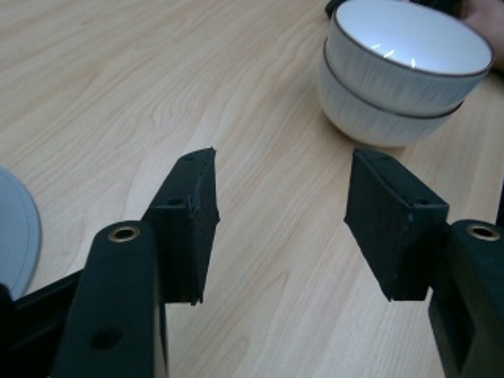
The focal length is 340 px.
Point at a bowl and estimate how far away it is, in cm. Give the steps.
Location: (410, 59)
Edges: (330, 29), (476, 84)
Apparent size = √((476 − 330)² + (84 − 29)²) = 156 px
Real size ≈ 10.3 cm
Depth = focal length × real size / apparent size = 340 × 10.3 / 156 = 22.4 cm
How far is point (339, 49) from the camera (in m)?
0.236
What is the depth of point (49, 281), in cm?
20.3
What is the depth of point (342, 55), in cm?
23.4
